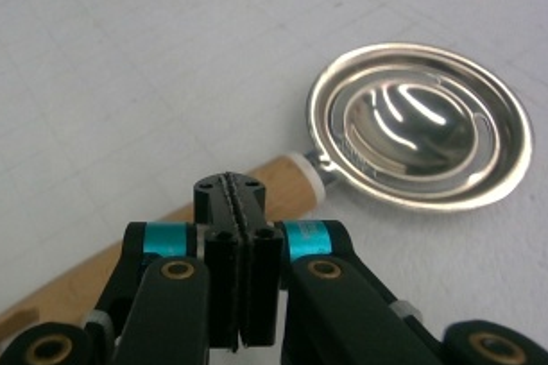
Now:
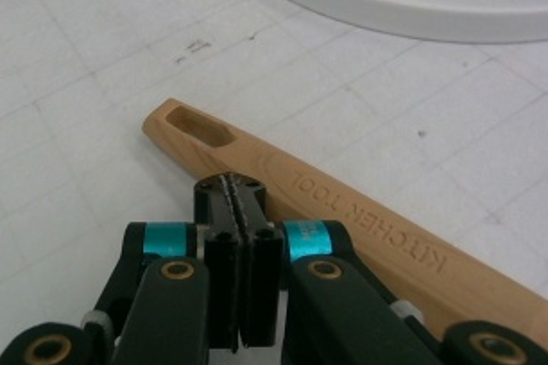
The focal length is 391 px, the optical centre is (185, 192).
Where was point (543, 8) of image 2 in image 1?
out of view
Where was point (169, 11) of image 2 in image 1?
out of view
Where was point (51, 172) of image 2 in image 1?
[30, 25]
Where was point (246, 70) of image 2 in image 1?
out of view
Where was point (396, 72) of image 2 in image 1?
out of view
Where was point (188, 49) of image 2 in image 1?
out of view
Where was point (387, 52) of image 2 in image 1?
out of view
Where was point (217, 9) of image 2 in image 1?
out of view
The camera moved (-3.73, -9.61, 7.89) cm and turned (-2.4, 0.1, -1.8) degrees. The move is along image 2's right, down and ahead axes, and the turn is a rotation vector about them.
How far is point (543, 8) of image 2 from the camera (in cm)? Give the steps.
Same point in image 1: out of view, so can't triangulate
Depth ≈ 12.6 cm
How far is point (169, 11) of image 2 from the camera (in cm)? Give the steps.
Same point in image 1: out of view, so can't triangulate
Depth ≈ 16.0 cm
